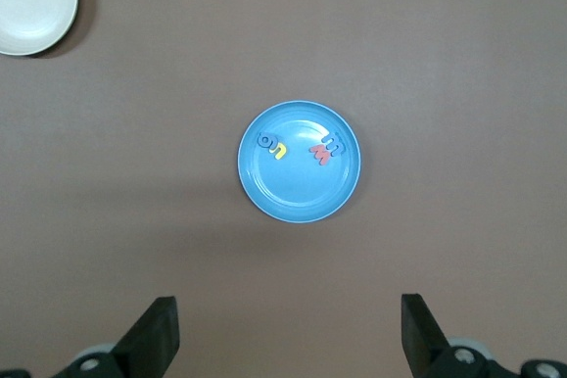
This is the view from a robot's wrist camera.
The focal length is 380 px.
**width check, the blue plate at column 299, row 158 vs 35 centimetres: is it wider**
no

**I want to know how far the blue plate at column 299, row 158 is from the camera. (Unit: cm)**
62.7 centimetres

